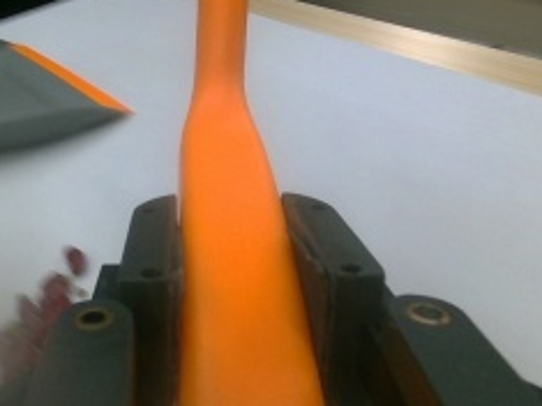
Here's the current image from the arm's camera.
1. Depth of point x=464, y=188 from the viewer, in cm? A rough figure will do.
It's 27 centimeters away.
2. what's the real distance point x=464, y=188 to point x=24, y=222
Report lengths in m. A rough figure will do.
It comes to 0.23 meters.
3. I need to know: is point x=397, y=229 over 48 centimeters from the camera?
no
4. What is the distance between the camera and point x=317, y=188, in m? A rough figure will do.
Looks like 0.27 meters.
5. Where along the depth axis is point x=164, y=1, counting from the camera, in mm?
The depth is 509 millimeters.
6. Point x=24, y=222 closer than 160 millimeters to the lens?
no
